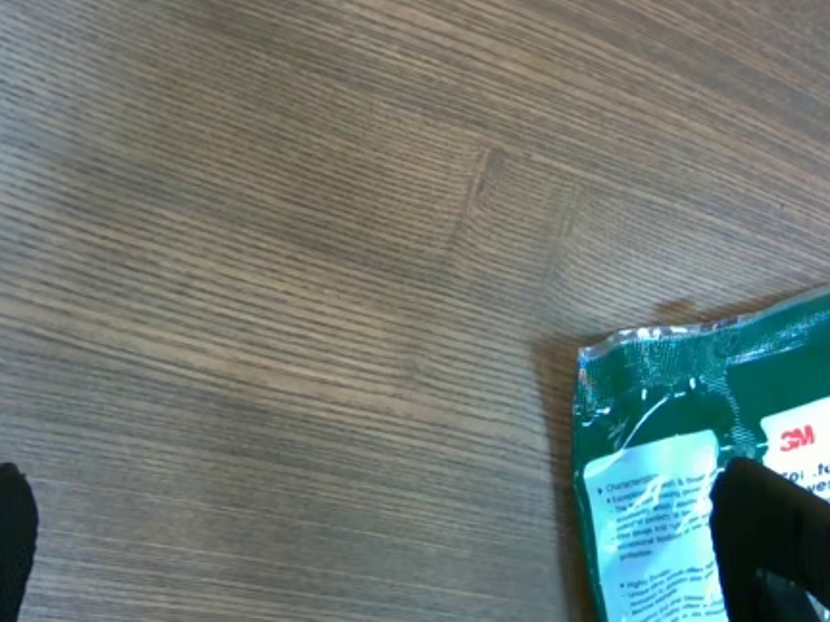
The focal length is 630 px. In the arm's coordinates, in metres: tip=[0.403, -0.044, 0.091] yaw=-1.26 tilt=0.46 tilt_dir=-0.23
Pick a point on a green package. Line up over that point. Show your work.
Green package: at (752, 384)
Going straight down, the gripper lands at: (302, 364)
Offset right in the image ≈ 0.162 m
Offset up in the image ≈ -0.012 m
Image right, in the arm's axes = (cos(yaw), sin(yaw)) = (cos(-1.26), sin(-1.26)) = (0.306, -0.952)
Image up, in the arm's axes = (-sin(yaw), cos(yaw)) = (0.952, 0.306)
Move = offset right * image right + offset up * image up = 0.162 * (0.306, -0.952) + (-0.012) * (0.952, 0.306) = (0.038, -0.158) m
Goal = tip + move = (0.403, -0.044) + (0.038, -0.158) = (0.441, -0.202) m
Distance to move = sqrt(0.038^2 + (-0.158)^2) = 0.163 m
Already lined up (within 0.02 m)? 0.163 >= 0.02, so no
